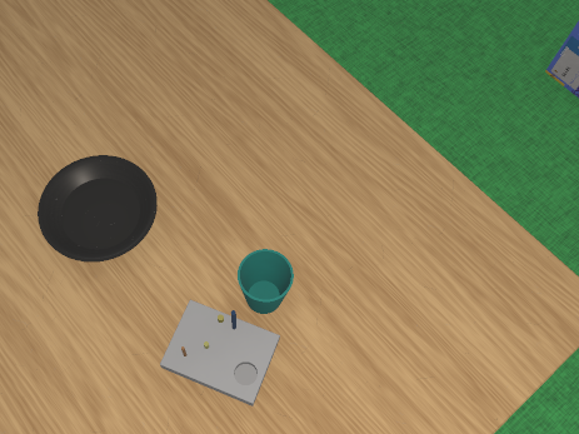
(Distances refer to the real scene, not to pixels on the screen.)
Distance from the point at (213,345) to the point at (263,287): 0.106 m
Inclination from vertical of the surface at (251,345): 90 deg
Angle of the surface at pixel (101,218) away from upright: 90 deg
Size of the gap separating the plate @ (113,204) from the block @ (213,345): 0.104 m
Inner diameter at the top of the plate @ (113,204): 0.154 m
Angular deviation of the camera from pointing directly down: 26 deg
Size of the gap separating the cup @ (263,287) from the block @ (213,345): 0.019 m
